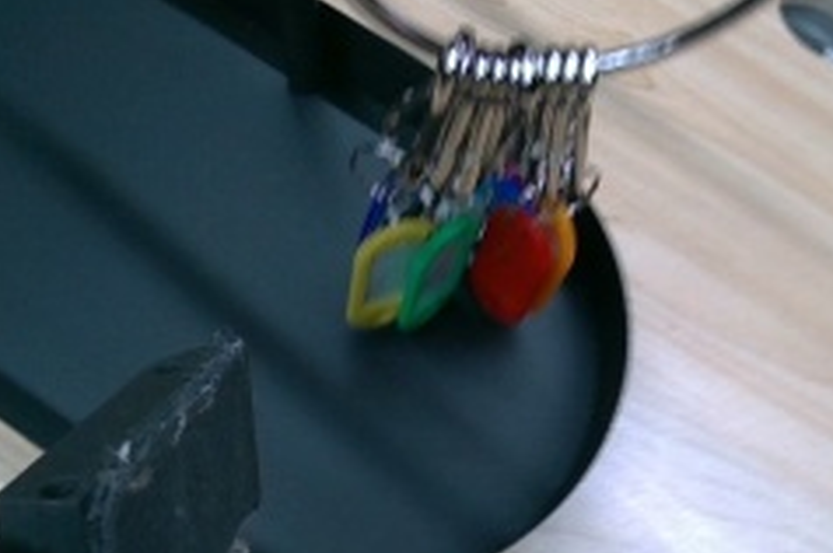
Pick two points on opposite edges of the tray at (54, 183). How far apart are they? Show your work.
Actual span ≈ 15.3 cm
Edge pixels: (15, 426), (314, 3)
Span in the image = √((314 − 15)² + (426 − 3)²) = 518 px
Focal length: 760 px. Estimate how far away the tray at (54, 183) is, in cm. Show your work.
Distance = focal length × actual span / span in the image = 760 × 15.3 / 518 = 22.4 cm
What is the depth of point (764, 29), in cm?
31.8
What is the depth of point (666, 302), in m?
0.261
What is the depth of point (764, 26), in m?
0.319
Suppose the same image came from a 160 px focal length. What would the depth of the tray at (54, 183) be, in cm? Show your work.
Distance = focal length × actual span / span in the image = 160 × 15.3 / 518 = 4.7 cm
